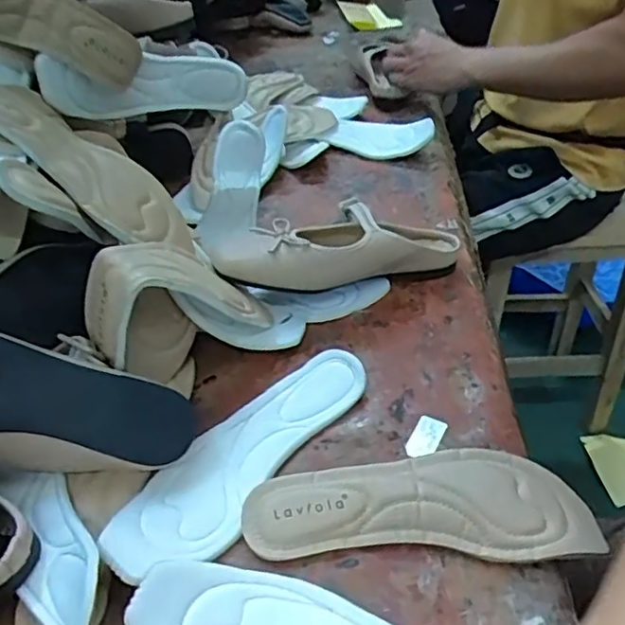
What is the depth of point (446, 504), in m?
0.389
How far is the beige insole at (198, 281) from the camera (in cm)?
47.7
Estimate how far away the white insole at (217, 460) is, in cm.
42.9
